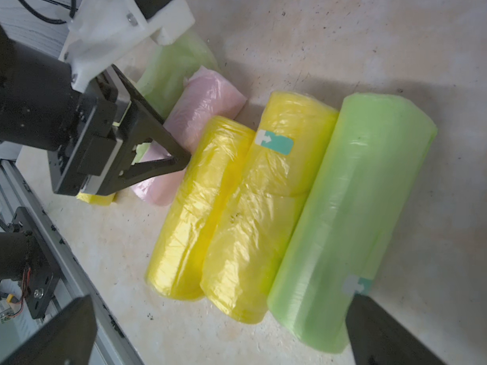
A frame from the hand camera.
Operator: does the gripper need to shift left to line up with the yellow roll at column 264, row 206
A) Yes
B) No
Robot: B) No
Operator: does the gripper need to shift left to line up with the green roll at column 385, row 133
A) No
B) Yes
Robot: A) No
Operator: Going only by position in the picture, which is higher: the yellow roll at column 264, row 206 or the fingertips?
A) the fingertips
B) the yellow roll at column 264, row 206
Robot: B) the yellow roll at column 264, row 206
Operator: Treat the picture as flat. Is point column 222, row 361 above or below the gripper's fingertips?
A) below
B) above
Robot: A) below
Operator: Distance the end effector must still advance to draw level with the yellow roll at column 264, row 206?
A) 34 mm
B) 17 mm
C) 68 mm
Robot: C) 68 mm
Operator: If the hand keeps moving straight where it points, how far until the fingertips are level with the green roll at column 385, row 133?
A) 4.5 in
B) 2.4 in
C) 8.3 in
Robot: B) 2.4 in
